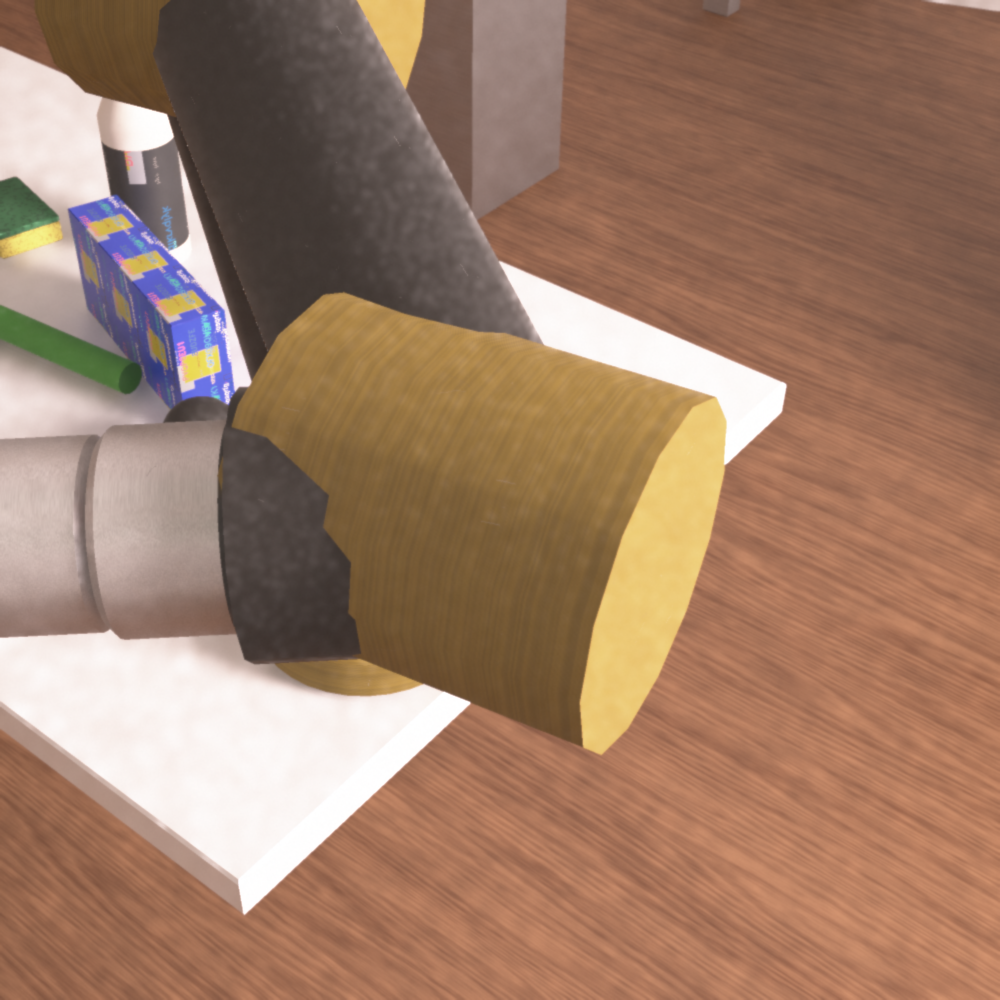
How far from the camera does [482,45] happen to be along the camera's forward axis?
101.38 inches

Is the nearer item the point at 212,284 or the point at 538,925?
the point at 212,284

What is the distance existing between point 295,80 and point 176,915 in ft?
4.317

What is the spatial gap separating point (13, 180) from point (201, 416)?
0.437m

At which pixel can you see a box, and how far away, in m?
(151, 304), 1.036 m

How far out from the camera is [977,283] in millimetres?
2654

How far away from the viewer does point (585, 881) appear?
1.685 meters

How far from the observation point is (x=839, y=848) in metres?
1.724

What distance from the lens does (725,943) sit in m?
1.627

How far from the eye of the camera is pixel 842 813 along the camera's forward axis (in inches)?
69.39

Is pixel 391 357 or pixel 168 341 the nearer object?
pixel 391 357

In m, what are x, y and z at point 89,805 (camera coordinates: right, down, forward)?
(-0.485, 0.361, 1.754)

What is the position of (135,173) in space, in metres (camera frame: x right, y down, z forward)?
(-0.290, -0.260, 1.180)

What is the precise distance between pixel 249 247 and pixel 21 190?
880 millimetres

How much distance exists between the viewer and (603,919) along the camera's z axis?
5.405ft

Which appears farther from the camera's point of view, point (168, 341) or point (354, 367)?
point (168, 341)

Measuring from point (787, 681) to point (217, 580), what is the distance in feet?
5.190

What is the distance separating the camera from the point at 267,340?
1.588ft
